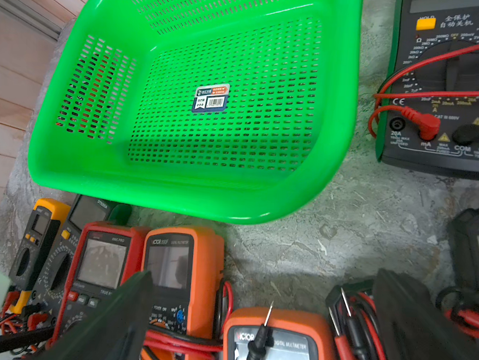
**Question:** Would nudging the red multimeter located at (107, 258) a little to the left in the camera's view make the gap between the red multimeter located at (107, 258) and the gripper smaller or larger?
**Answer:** Larger

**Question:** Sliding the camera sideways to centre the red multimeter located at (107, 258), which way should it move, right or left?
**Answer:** Left

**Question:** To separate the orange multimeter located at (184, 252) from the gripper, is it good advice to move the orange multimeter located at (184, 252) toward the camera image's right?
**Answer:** No

